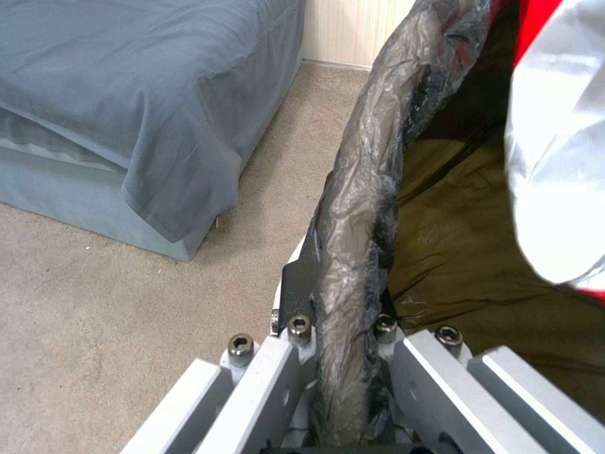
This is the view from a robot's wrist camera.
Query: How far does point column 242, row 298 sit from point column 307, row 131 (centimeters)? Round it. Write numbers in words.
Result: forty-three centimetres
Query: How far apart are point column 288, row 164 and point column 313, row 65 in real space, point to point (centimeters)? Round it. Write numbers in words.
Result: forty-three centimetres
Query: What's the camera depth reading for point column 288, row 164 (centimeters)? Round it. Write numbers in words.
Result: seventy-seven centimetres
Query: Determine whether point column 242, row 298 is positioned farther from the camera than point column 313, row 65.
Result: no
